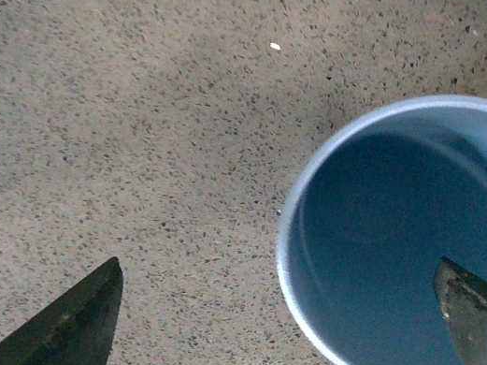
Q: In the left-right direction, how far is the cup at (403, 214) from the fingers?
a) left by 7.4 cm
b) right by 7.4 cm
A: b) right by 7.4 cm
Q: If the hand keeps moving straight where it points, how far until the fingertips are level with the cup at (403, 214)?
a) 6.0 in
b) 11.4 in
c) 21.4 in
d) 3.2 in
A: d) 3.2 in
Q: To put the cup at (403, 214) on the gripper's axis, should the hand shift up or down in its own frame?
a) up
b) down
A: b) down
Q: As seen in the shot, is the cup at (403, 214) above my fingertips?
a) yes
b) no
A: a) yes
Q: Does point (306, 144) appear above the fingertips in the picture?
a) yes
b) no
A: a) yes
